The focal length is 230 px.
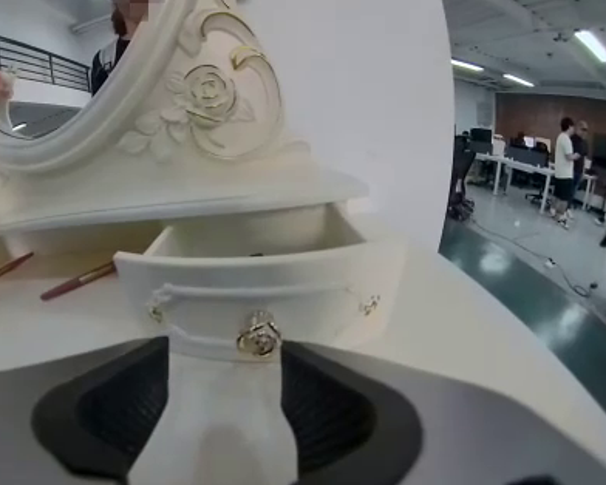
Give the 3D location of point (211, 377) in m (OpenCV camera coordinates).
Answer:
(-0.053, 0.086, 0.128)

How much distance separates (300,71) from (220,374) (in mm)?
316

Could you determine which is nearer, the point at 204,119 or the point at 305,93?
the point at 204,119

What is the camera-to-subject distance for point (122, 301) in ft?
0.573

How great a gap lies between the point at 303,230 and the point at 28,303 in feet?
1.021

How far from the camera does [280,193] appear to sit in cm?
17.0

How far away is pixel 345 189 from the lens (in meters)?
0.189

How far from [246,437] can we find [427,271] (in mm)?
224

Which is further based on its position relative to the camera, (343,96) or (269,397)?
(343,96)

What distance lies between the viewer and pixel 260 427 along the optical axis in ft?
0.345

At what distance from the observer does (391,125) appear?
32.4 centimetres

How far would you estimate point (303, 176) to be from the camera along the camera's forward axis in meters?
0.260

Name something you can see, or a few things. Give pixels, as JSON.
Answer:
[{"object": "dressing table drawer", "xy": [260, 275]}]

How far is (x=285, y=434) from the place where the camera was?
4.07 inches

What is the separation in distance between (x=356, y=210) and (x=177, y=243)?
0.263 m

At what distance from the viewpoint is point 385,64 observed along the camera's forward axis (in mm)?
285

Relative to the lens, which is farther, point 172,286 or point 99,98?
point 99,98

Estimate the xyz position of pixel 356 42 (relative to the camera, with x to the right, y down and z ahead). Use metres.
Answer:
(0.087, -0.256, 0.258)
